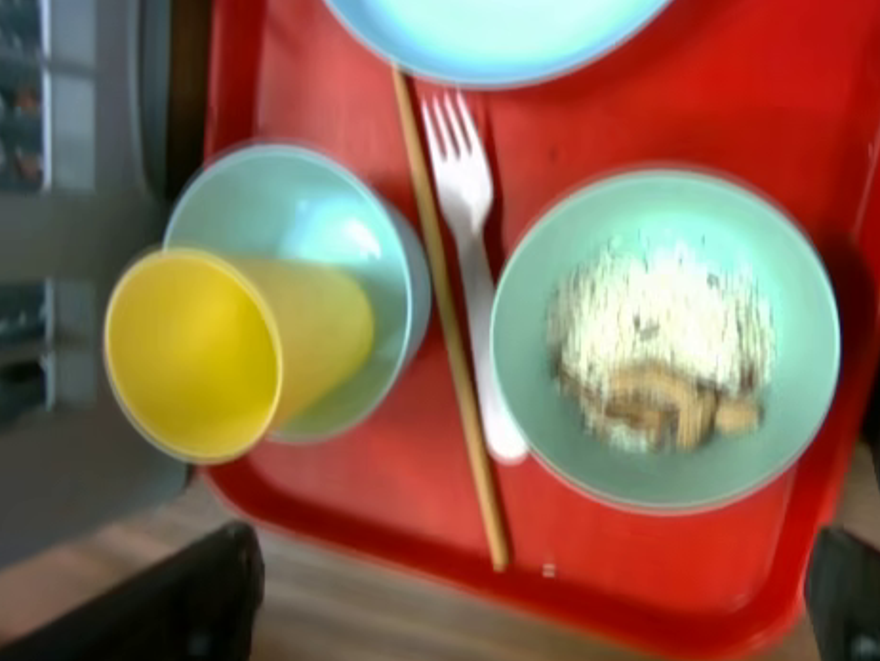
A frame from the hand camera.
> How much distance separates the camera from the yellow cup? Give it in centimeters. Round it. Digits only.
25
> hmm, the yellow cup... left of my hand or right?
left
